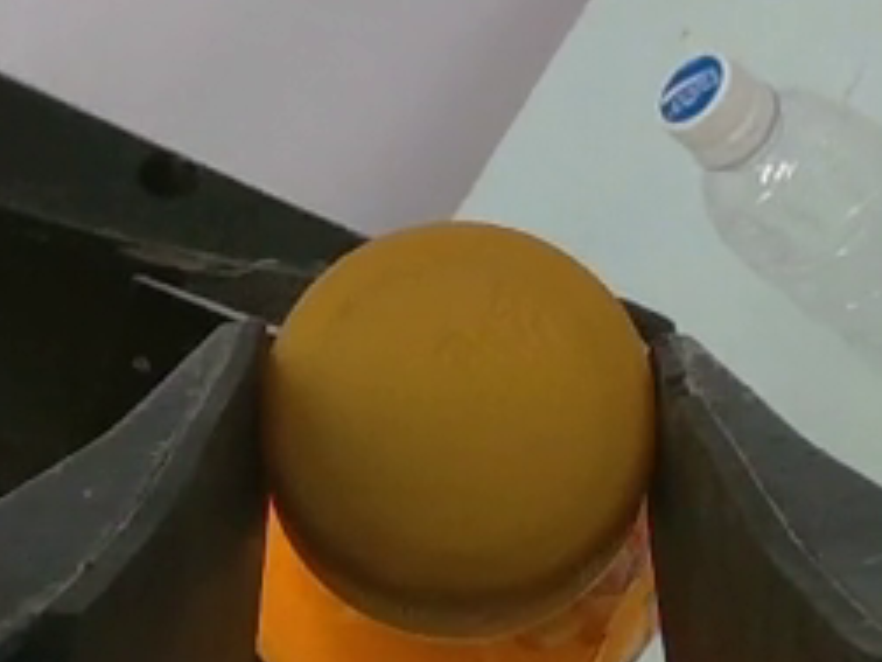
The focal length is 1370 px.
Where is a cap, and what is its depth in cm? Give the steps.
Location: (460, 429)
Edge pixels: (438, 631), (475, 226)
Size in the image = sqrt((475 - 438)**2 + (631 - 226)**2) = 407 px
Real size ~ 3.9 cm
Distance from the camera = focal length * real size / size in the image = 1370 * 3.9 / 407 = 13.1 cm
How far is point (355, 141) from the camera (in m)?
0.883
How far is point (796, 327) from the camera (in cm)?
61.9
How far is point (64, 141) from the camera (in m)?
0.210
